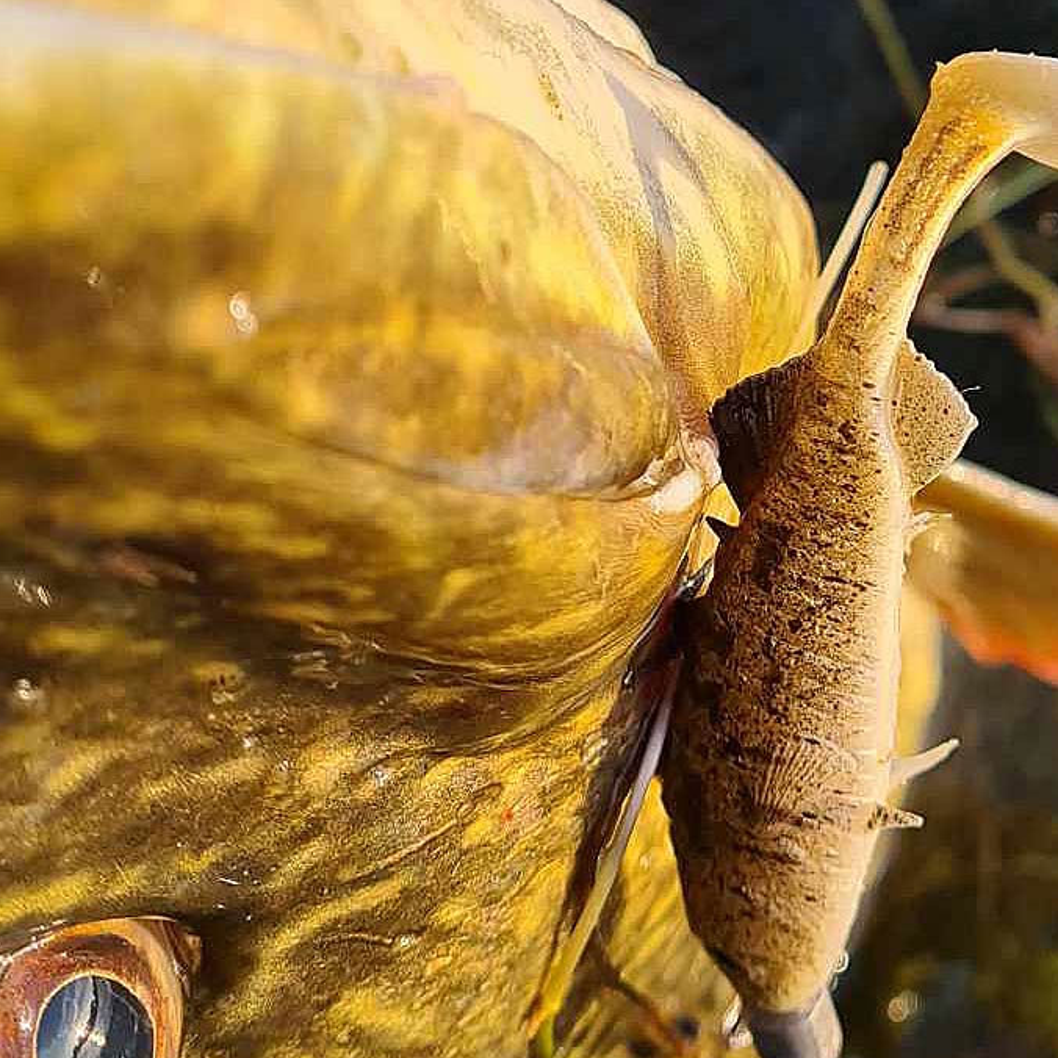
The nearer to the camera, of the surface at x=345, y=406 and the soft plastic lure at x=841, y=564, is the surface at x=345, y=406.
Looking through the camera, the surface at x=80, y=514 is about 5.3 inches away.
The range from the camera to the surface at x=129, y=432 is 5.1 inches.
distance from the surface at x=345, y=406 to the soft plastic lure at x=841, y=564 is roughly 2.4 inches
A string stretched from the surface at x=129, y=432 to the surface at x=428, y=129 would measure 1.1 inches.
